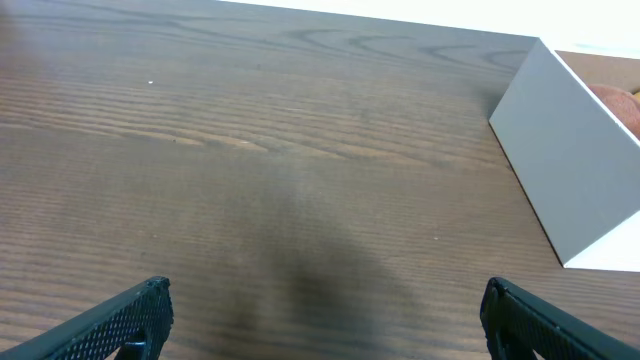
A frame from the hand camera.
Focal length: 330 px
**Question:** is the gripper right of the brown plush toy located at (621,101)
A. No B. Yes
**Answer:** A

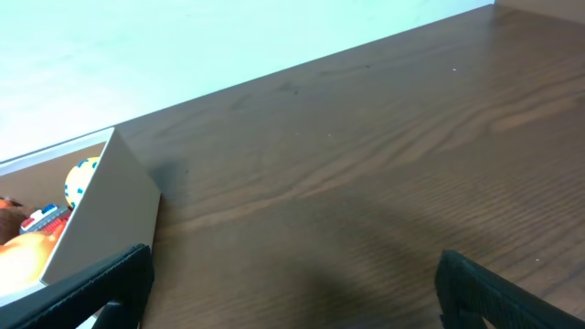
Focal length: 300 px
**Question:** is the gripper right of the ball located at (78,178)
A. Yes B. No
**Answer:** A

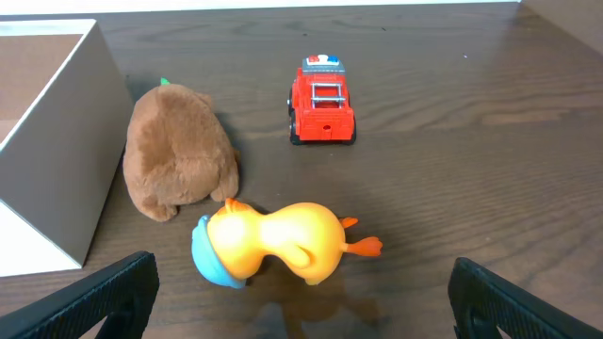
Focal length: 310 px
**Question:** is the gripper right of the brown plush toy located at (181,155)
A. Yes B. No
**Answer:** A

